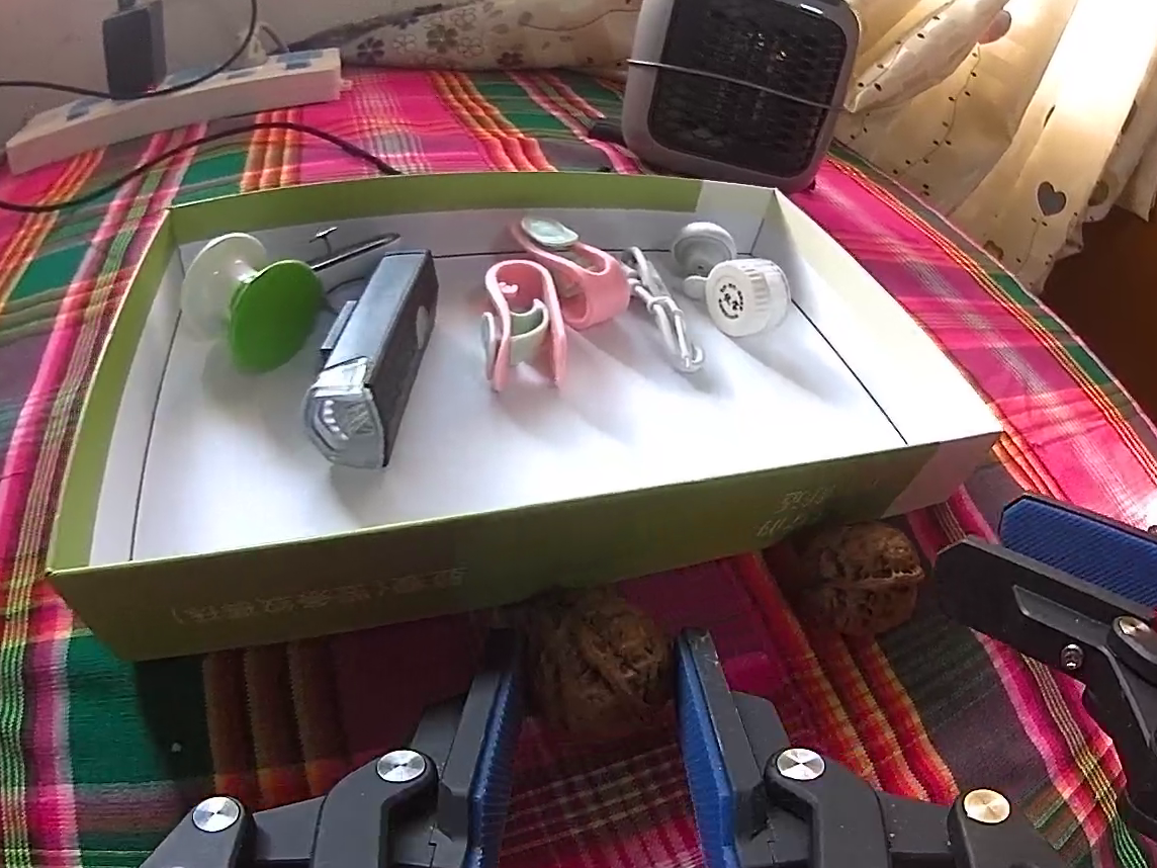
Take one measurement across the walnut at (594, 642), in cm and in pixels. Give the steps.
True size ≈ 3.0 cm
Opposite edges: (585, 587), (612, 737)
Size in pixels = sqrt((612 - 585)^2 + (737 - 587)^2) = 152 px
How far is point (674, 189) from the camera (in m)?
0.226
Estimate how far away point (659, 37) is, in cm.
25.8
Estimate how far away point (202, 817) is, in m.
0.061
